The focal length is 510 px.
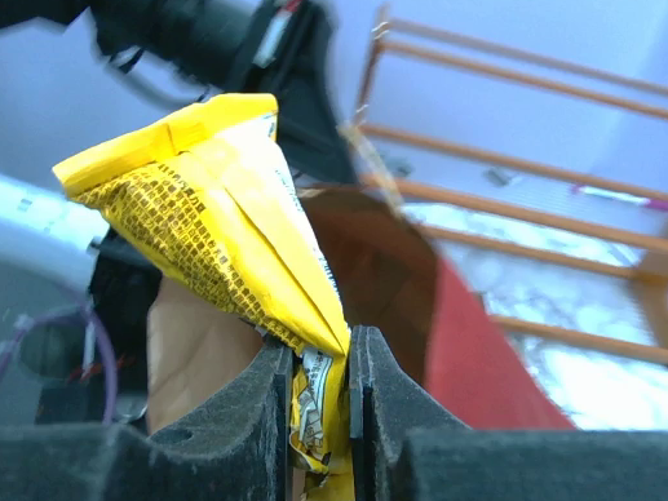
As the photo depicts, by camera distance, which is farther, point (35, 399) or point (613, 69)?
point (613, 69)

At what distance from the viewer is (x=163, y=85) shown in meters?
0.667

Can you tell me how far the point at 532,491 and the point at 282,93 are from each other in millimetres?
314

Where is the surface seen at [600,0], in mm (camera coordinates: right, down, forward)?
(394, -369, 747)

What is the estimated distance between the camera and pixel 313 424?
0.117 meters

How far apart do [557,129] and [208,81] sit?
2.439ft

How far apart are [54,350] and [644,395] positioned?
26.05 inches

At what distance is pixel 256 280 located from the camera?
0.392ft

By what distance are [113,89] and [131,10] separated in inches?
15.29

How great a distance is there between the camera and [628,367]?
0.627m

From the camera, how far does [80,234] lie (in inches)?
16.80

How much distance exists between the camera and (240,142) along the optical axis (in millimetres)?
139

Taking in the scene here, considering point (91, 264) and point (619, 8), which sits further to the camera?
point (619, 8)

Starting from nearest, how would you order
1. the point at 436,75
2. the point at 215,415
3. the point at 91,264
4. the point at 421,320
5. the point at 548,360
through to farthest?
the point at 215,415 → the point at 421,320 → the point at 91,264 → the point at 548,360 → the point at 436,75

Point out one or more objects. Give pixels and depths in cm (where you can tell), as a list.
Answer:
- yellow packet (213, 207): 12.4 cm
- paper bag (187, 349)

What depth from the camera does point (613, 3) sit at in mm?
756

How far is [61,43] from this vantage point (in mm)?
607

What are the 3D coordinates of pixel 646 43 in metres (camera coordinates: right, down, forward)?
(0.495, -0.328, 0.795)
